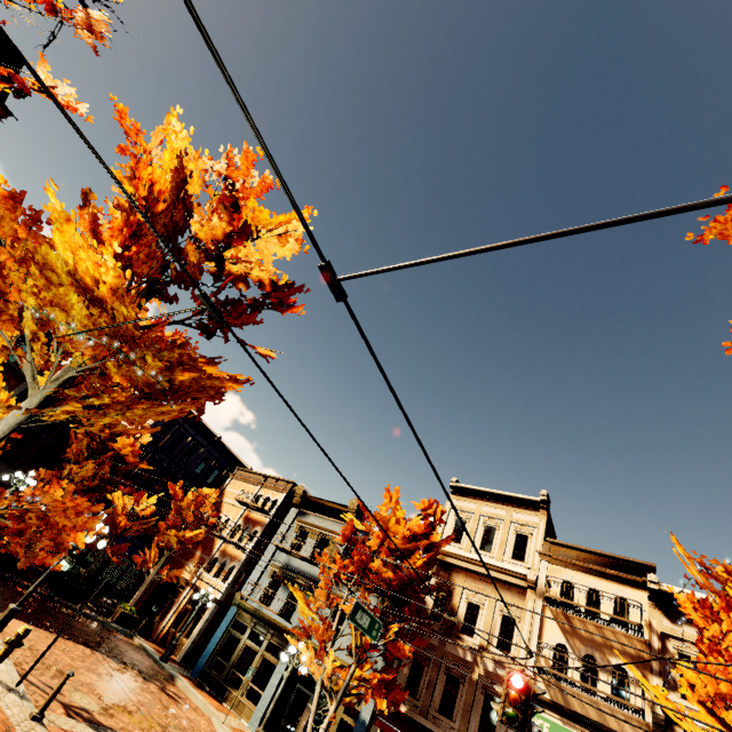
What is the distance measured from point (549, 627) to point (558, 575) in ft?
7.12

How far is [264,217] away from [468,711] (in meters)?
19.0

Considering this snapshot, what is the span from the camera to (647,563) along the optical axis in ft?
50.2

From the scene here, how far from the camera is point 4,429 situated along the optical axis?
18.4ft

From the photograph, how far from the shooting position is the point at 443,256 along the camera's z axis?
1735 millimetres

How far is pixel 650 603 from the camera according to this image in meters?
14.4

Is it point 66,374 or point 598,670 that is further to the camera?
point 598,670

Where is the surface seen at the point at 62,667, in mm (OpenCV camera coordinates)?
(-9490, 9418, 11438)

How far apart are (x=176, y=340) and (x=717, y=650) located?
1588cm

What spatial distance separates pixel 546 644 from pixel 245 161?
64.9ft

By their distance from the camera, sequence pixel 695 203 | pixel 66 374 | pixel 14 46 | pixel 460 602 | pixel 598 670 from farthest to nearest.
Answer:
pixel 460 602 → pixel 598 670 → pixel 66 374 → pixel 14 46 → pixel 695 203

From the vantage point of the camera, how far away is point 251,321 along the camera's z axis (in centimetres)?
757

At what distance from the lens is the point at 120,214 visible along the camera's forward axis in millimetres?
7082

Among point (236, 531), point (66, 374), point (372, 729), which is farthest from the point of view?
point (236, 531)

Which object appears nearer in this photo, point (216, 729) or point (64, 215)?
point (64, 215)

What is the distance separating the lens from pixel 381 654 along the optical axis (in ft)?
45.9

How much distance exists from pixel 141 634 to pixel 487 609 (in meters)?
20.4

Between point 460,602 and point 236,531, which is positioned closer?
point 460,602

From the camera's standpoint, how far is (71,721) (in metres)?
8.88

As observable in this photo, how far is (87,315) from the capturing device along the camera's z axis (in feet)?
17.6

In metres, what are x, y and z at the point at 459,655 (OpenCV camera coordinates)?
(4.04, 12.55, 15.84)

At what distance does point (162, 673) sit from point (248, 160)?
22810 millimetres

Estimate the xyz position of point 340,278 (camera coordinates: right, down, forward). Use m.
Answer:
(-0.15, -0.51, 2.11)
